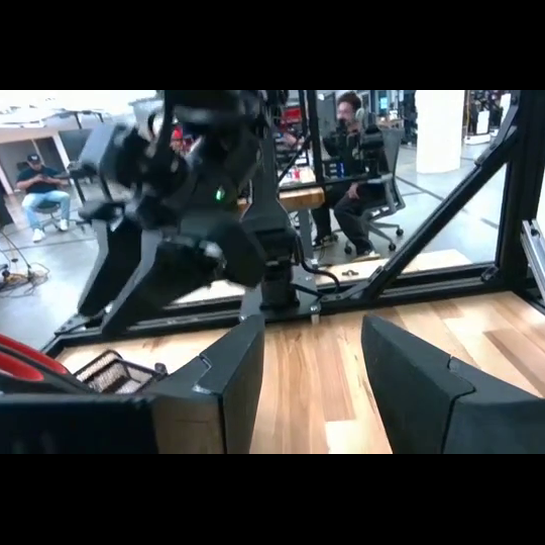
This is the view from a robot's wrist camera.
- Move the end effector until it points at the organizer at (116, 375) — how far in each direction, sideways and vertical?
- left: 22.1 centimetres / down: 19.4 centimetres
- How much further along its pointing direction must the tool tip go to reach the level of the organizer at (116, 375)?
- approximately 23.0 centimetres
